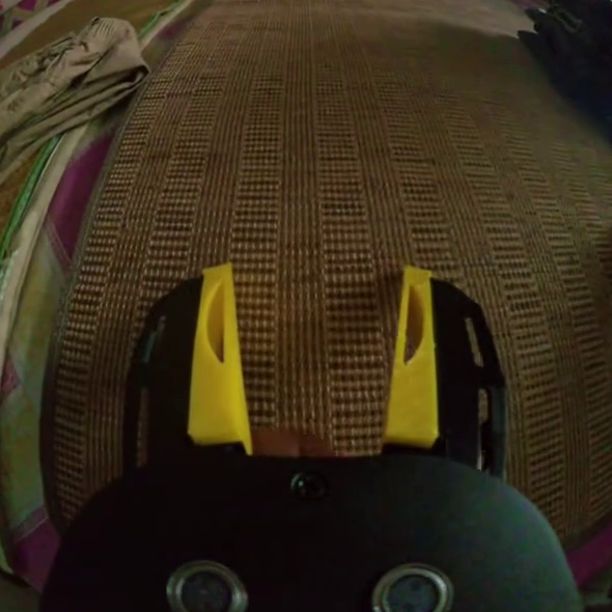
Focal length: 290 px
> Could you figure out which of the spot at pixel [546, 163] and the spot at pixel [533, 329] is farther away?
the spot at pixel [546, 163]
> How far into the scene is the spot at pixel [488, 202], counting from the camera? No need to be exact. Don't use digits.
fourteen centimetres
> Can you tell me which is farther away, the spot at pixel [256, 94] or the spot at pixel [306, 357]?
the spot at pixel [256, 94]
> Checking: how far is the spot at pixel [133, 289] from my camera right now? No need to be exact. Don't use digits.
thirteen centimetres
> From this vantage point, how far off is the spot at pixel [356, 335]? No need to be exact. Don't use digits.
twelve centimetres
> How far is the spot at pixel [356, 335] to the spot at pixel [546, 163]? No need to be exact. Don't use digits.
nineteen centimetres
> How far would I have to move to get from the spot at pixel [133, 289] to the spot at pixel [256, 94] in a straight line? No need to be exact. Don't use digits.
fifteen centimetres
